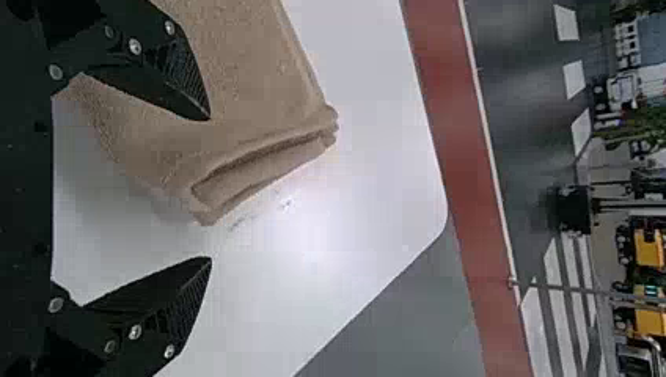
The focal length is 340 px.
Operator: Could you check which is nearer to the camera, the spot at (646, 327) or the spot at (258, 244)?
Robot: The spot at (258, 244) is closer to the camera.
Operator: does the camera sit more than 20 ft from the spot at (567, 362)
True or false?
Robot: false
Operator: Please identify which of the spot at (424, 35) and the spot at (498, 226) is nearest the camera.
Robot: The spot at (424, 35), I think.
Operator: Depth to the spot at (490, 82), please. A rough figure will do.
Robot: Its depth is about 10 ft.
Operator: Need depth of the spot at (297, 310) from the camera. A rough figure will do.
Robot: Looks like 1 ft.
